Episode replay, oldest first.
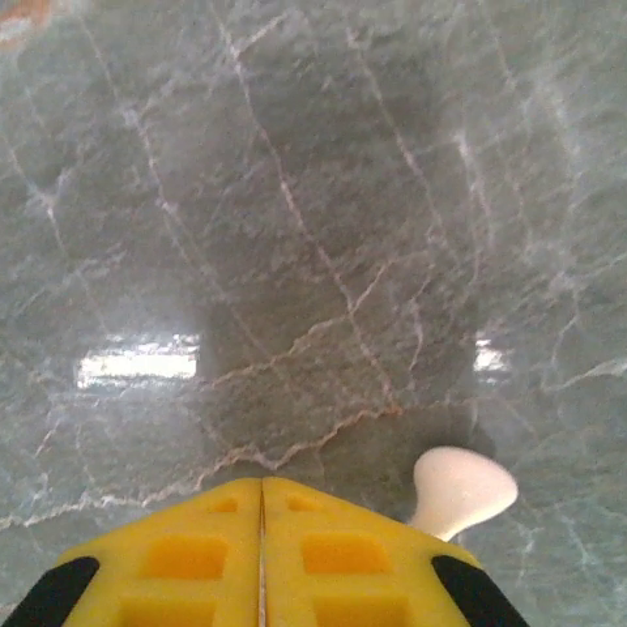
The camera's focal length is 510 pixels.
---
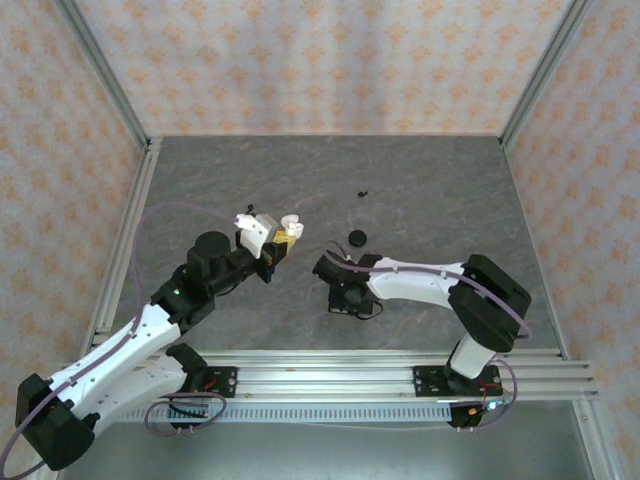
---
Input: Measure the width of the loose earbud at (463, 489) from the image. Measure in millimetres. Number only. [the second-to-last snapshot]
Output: 17
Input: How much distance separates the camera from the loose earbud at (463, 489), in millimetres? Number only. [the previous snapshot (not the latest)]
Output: 86
